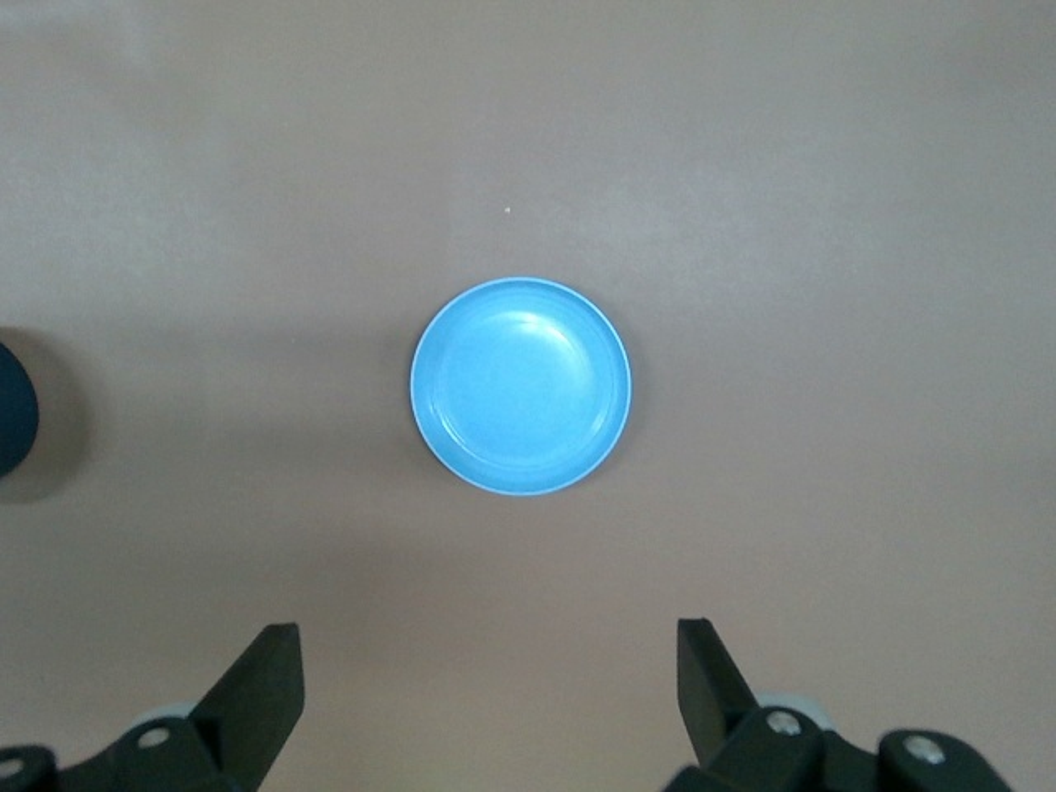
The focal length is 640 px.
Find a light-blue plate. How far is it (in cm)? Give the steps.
Location: (518, 370)
Edges: (411, 386), (631, 386)
Apparent size = 631 - 411 = 220 px
Physical size: about 19.7 cm
Distance from the camera = focal length * physical size / apparent size = 640 * 19.7 / 220 = 57.3 cm
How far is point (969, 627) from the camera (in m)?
0.619
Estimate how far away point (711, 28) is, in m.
0.533
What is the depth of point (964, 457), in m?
0.590
